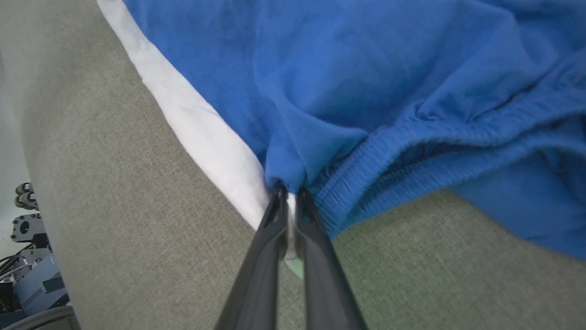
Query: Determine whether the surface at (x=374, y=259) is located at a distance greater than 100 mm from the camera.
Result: yes
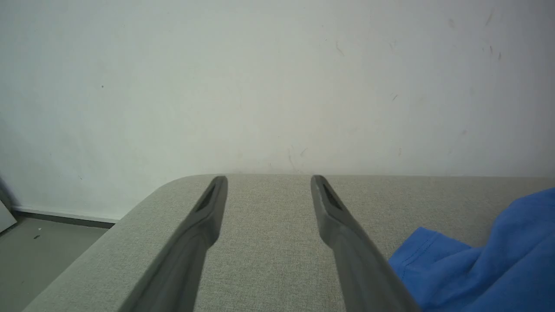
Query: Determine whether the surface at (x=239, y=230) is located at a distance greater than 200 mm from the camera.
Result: yes
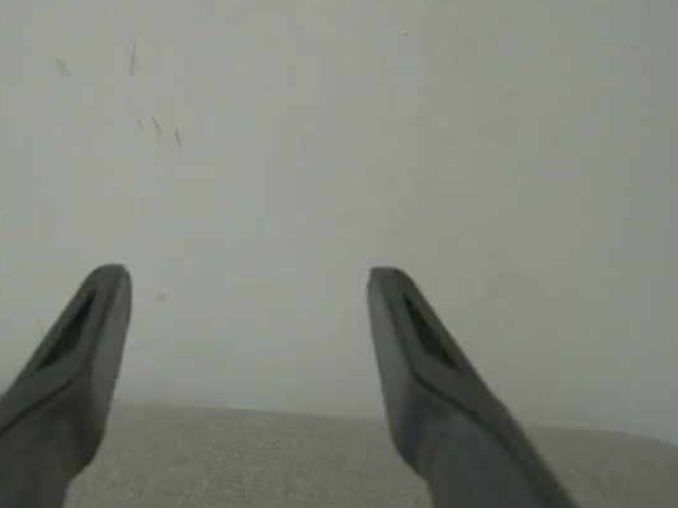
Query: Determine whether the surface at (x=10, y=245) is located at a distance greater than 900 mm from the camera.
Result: no
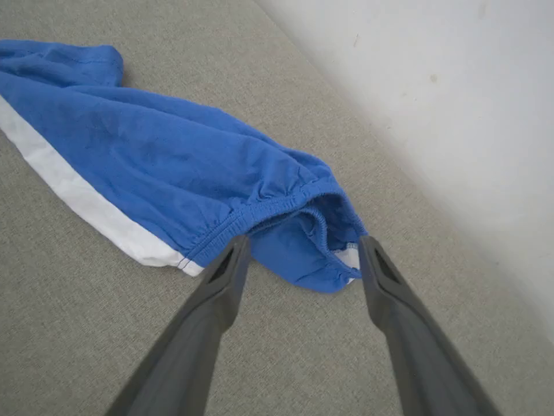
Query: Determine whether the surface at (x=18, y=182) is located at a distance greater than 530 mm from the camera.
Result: no
